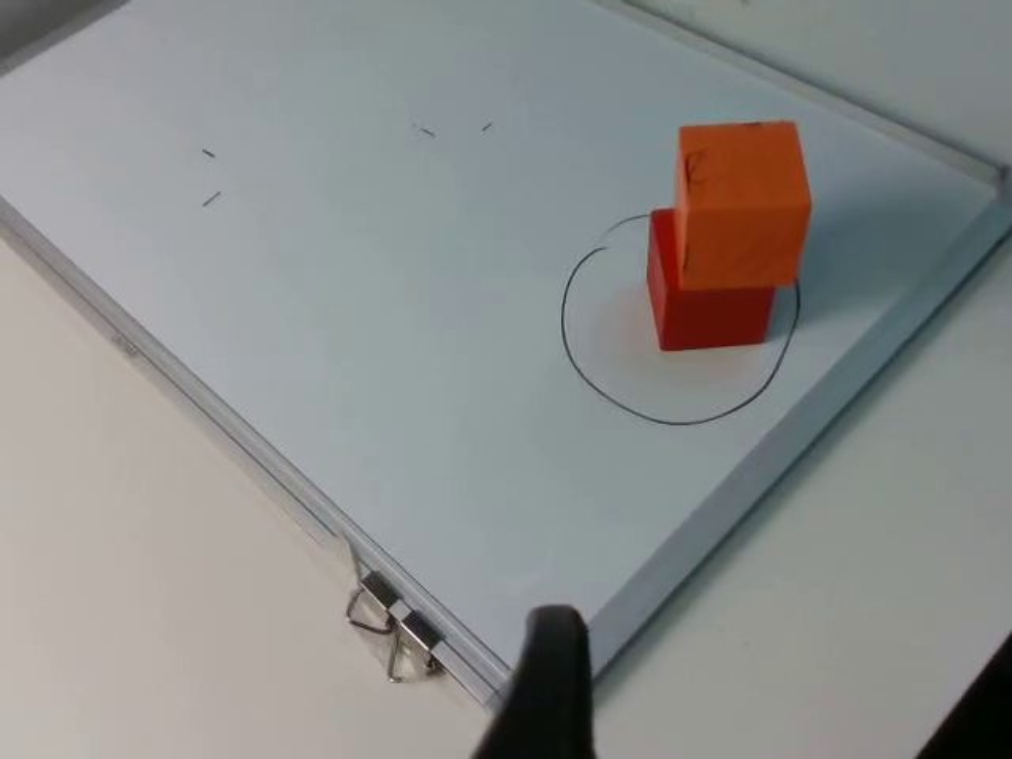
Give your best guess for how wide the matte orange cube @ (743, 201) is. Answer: 0.053 m.
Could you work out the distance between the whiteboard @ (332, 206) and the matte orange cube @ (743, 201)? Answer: 0.265 m.
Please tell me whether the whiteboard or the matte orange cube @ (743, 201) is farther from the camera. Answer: The whiteboard.
